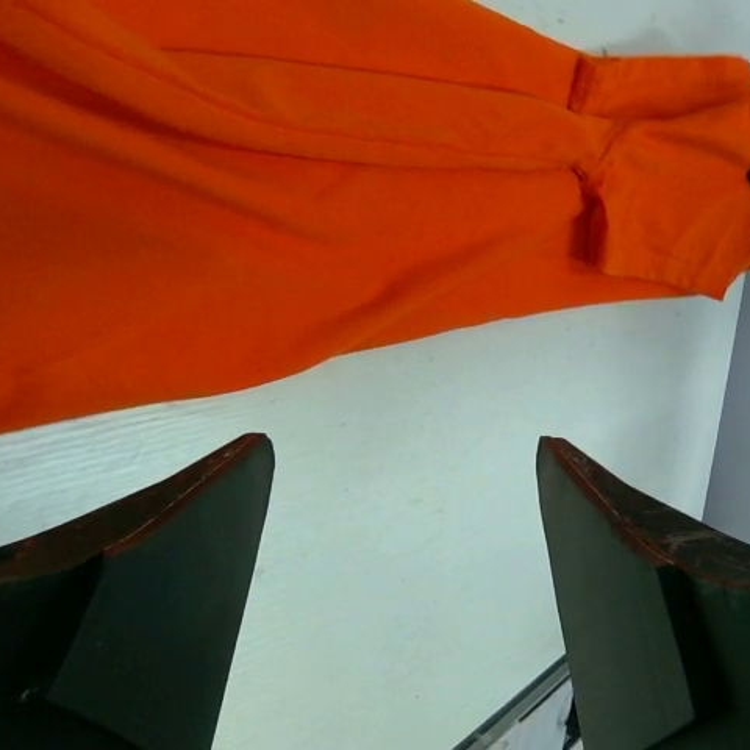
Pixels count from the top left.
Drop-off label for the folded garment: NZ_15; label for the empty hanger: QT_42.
Operator: Along the approach direction, how far is the shirt @ (250, 205) past the fingertips in cm?
Robot: roughly 11.3 cm
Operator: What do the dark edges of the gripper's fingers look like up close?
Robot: Reddish-brown, worn and scuffed
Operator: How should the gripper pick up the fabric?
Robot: Pinch a raised fold and lift gently
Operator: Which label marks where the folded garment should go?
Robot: The folded garment should go to NZ_15.
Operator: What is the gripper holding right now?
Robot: Nothing
